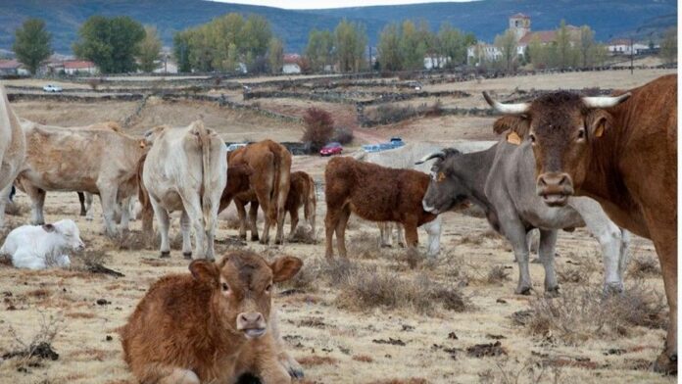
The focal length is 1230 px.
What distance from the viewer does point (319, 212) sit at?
30.0m

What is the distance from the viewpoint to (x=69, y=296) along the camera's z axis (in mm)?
12695

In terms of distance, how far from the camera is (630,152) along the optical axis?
915cm

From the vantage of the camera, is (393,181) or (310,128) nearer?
(393,181)

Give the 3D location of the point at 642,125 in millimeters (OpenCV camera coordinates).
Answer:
(2224, -488, 9055)

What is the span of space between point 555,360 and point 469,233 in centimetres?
1522

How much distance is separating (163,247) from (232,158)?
567 cm

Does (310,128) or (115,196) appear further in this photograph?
(310,128)

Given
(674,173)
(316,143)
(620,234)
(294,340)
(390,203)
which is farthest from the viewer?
(316,143)

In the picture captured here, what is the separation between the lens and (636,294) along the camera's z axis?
1206cm

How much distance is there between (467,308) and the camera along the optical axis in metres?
12.8

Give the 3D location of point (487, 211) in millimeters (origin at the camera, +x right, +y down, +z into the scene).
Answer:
(1871, 244, 15672)

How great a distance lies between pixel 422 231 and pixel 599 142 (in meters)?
16.9

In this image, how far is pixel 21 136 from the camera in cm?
1295

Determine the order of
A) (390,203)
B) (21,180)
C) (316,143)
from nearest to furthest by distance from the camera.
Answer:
1. (390,203)
2. (21,180)
3. (316,143)

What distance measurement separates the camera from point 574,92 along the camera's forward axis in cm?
987

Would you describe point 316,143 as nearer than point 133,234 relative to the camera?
No

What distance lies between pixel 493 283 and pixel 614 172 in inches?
243

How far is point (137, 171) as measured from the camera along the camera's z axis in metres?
19.7

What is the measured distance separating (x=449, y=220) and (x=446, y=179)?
12299mm

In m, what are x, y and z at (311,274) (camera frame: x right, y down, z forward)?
(-0.35, 0.96, 14.23)

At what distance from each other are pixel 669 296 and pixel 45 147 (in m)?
13.7

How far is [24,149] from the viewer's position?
12.9m
